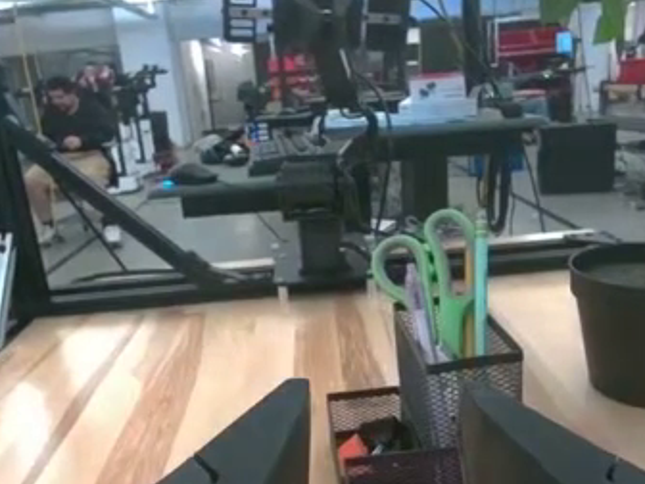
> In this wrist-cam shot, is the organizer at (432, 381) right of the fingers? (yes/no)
yes
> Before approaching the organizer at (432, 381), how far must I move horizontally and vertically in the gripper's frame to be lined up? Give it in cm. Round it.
5 to the right, then 10 down
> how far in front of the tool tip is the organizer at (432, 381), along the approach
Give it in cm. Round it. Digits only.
20
